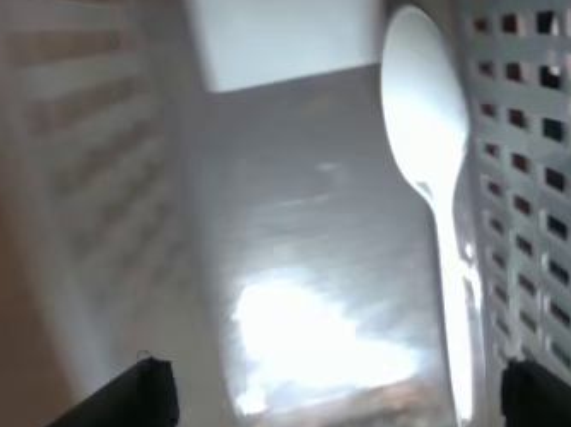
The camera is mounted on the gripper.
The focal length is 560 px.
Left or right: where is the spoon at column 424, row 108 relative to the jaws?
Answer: right
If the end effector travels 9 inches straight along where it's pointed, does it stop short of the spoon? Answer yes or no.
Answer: no
